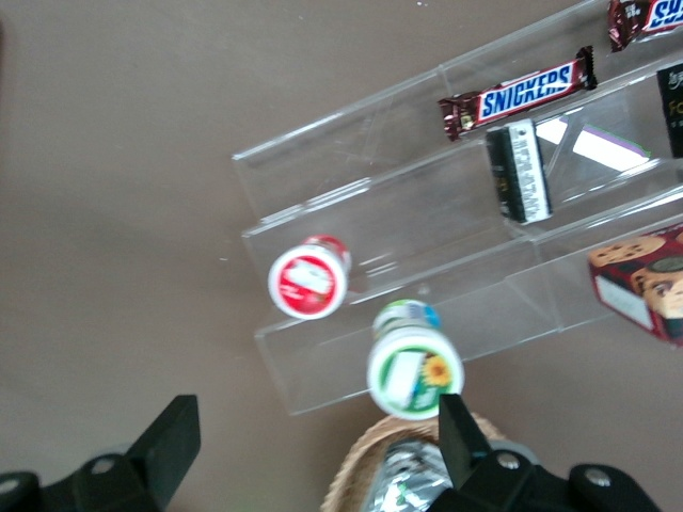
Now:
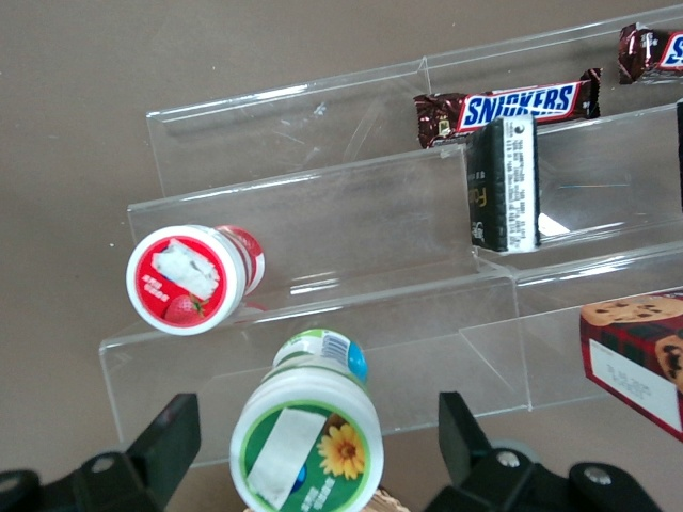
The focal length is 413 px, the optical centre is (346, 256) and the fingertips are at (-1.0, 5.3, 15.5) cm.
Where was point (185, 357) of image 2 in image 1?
[314, 331]
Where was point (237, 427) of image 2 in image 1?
[369, 368]
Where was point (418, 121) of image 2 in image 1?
[444, 119]
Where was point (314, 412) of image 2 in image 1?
[415, 352]
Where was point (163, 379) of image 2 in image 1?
[302, 348]
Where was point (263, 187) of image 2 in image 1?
[337, 201]
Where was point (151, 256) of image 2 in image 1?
[284, 272]
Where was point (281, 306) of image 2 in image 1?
[369, 287]
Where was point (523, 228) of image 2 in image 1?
[536, 203]
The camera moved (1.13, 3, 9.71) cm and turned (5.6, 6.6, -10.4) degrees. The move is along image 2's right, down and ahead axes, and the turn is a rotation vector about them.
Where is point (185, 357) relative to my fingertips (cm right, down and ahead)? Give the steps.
In image 1: (314, 331)
Lens distortion: small
Corrected for the turn = (314, 331) rotated by (-5.6, -6.6, 10.4) degrees = (247, 363)
Shift in x = 247 - 185 = 62 px
Pixels from centre = 247 - 346 = -99 px
Depth = (focal length · move right - pixels from centre · move ahead) / shift = (413 · 1.13 - (-99) · 9.71) / 62 = (466.69 - (-961.29)) / 62 = 1427.98 / 62 = 23.0 cm
Right of the camera = (x - centre x) · depth / focal length = (185 - 346) · 23.0 / 413 = -9.0 cm
Down from the camera = (y - centre y) · depth / focal length = (357 - 256) · 23.0 / 413 = 5.6 cm
Offset = (right, down, depth) - fingertips = (-9.0, 5.6, 23.0) - (-1.0, 5.3, 15.5) = (-8.0, 0.3, 7.5) cm
Between the fingers? no
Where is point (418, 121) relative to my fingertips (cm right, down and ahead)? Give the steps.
In image 1: (444, 119)
Lens distortion: small
Corrected for the turn = (444, 119) rotated by (-5.6, -6.6, 10.4) degrees = (412, 180)
Shift in y = 180 - 121 = 59 px
Pixels from centre = 180 - 256 = -76 px
Depth = (focal length · move down - pixels from centre · move ahead) / shift = (413 · 3 - (-76) · 9.71) / 59 = (1239 - (-737.96)) / 59 = 1976.96 / 59 = 33.5 cm
Right of the camera = (x - centre x) · depth / focal length = (418 - 346) · 33.5 / 413 = 5.8 cm
Down from the camera = (y - centre y) · depth / focal length = (121 - 256) · 33.5 / 413 = -11.0 cm
Offset = (right, down, depth) - fingertips = (5.8, -11.0, 33.5) - (-1.0, 5.3, 15.5) = (6.8, -16.3, 18.0) cm
Between the fingers? no
